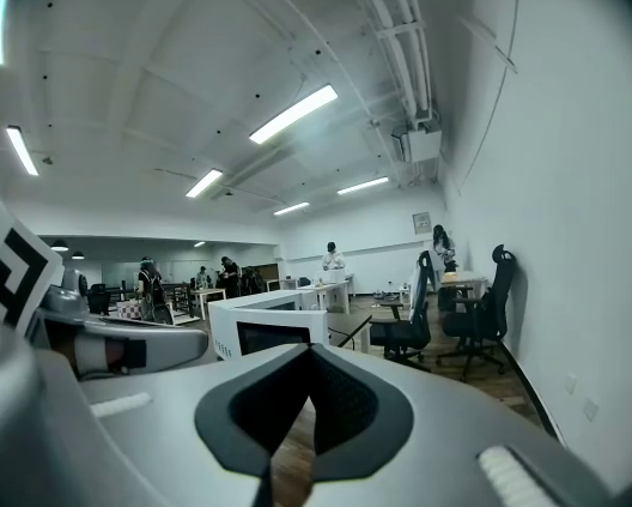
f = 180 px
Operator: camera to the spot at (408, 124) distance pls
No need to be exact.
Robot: 2.3 metres
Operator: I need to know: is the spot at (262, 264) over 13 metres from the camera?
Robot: no
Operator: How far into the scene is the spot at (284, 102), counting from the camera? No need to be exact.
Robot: 2.3 metres
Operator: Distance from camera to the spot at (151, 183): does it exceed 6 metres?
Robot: no
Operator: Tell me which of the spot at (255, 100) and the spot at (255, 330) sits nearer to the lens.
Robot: the spot at (255, 330)
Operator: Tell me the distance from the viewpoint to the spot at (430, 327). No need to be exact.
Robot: 2.4 metres
